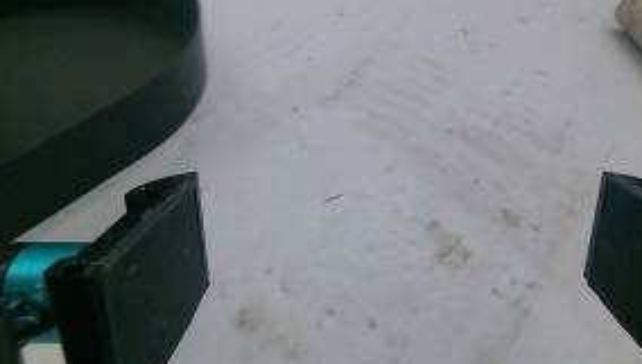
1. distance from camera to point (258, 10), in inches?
11.2in
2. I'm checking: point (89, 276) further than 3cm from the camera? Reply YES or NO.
YES
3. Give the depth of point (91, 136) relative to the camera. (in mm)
177mm
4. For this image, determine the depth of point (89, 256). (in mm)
73mm
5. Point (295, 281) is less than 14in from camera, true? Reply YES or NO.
YES
